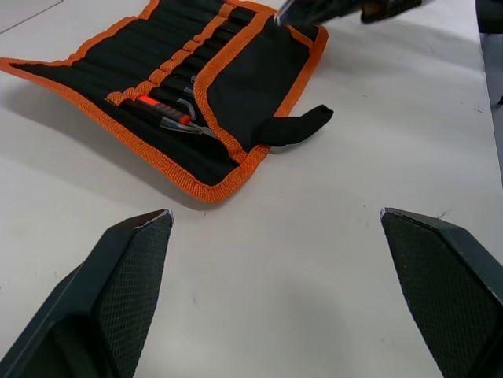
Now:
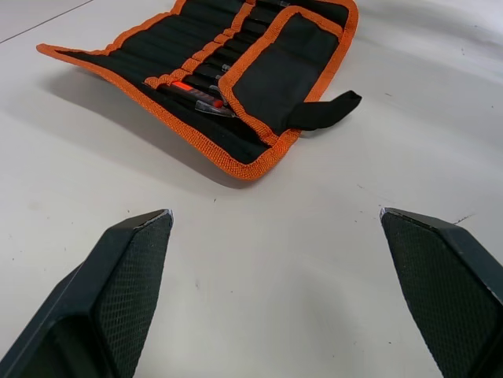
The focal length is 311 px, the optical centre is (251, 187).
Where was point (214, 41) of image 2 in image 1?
[184, 49]
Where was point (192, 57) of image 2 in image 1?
[160, 68]
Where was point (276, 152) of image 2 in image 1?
[244, 171]
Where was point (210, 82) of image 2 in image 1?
[178, 95]
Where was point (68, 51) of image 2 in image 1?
[25, 64]
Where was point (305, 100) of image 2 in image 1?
[274, 115]
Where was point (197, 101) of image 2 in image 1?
[162, 118]
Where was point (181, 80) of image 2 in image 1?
[148, 94]
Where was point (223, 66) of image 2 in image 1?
[192, 77]
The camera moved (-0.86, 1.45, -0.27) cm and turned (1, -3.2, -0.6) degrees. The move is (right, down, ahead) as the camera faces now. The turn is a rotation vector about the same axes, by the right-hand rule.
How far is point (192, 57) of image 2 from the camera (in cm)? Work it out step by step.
In image 1: (160, 68)
Lens distortion: small
Corrected for the turn = (160, 68) rotated by (-1, 3.2, 0.6) degrees = (180, 75)
Disparity in y = 75 − 57 = 18 px
Pixels from centre = 75 − 187 = -112 px
Depth = (focal length × move down − pixels from centre × move ahead) ÷ disparity = (311 × 1.45 − (-112) × (-0.27)) ÷ 18 = (450.95 − 30.24) ÷ 18 = 420.71 ÷ 18 = 23.4 cm
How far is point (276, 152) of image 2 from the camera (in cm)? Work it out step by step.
In image 1: (244, 171)
Lens distortion: small
Corrected for the turn = (244, 171) rotated by (-1, 3.2, 0.6) degrees = (262, 176)
Disparity in y = 176 − 152 = 24 px
Pixels from centre = 176 − 187 = -11 px
Depth = (focal length × move down − pixels from centre × move ahead) ÷ disparity = (311 × 1.45 − (-11) × (-0.27)) ÷ 24 = (450.95 − 2.97) ÷ 24 = 447.98 ÷ 24 = 18.7 cm
